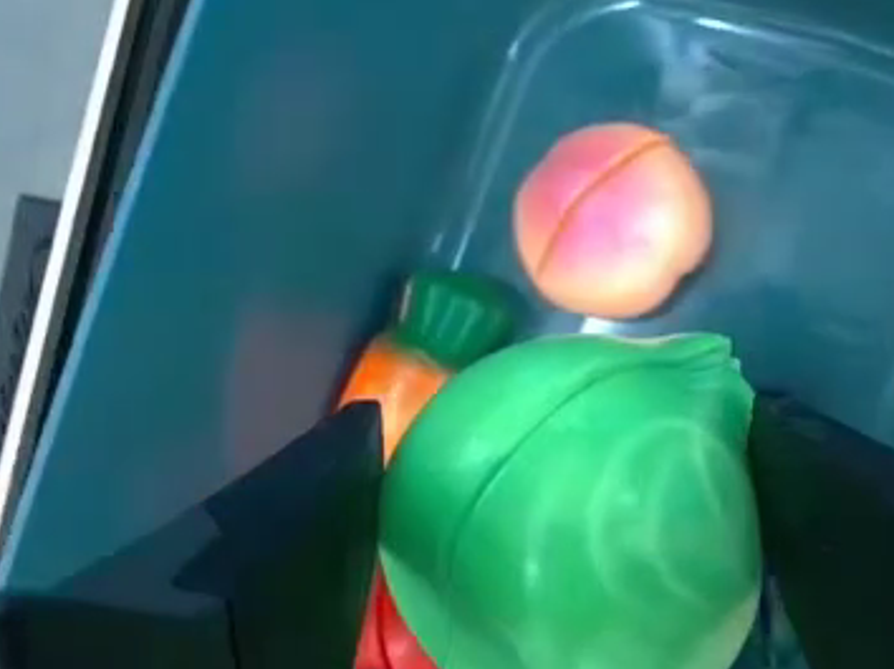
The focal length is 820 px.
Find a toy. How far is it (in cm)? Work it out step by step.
Location: (614, 205)
Edge pixels: (540, 292), (681, 151)
Span in pixels = sqrt((681 - 540)^2 + (292 - 151)^2) = 199 px
True span ≈ 5.2 cm
Distance from the camera = focal length * true span / span in pixels = 820 * 5.2 / 199 = 21.4 cm
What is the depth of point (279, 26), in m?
0.175
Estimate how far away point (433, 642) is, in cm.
10.3
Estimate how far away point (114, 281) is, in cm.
16.6
